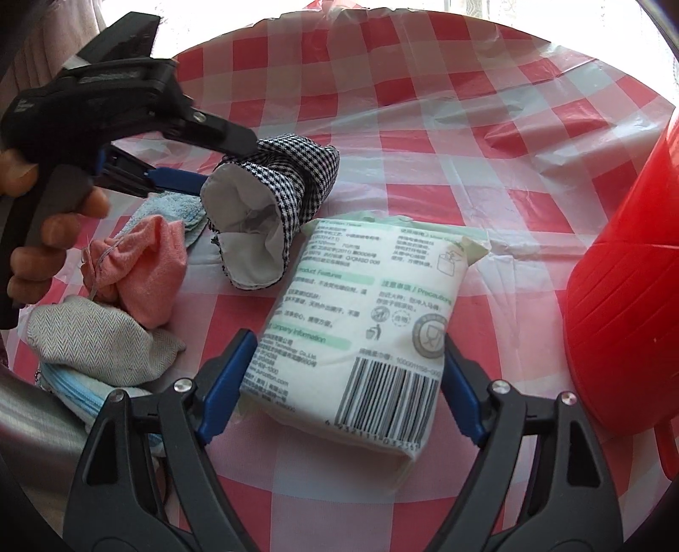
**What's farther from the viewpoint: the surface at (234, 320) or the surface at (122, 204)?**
surface at (122, 204)

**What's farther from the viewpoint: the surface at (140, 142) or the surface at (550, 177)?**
surface at (140, 142)

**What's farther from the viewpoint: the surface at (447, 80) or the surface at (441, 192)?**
surface at (447, 80)

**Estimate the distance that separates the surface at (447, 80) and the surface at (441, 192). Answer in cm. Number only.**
21.7

